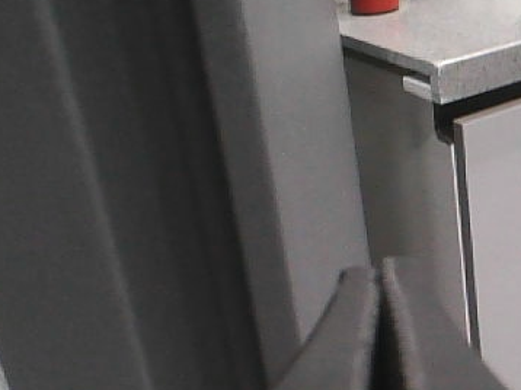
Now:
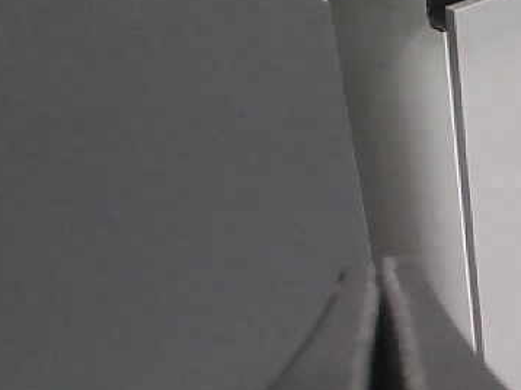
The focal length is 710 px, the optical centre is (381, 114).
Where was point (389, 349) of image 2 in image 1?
on the gripper
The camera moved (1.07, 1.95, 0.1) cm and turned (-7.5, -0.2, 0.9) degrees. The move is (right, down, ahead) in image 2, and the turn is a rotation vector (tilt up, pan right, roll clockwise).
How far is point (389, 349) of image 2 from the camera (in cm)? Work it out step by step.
Match in image 1: it moves with the camera, so can't triangulate
Estimated depth ≈ 9.4 cm
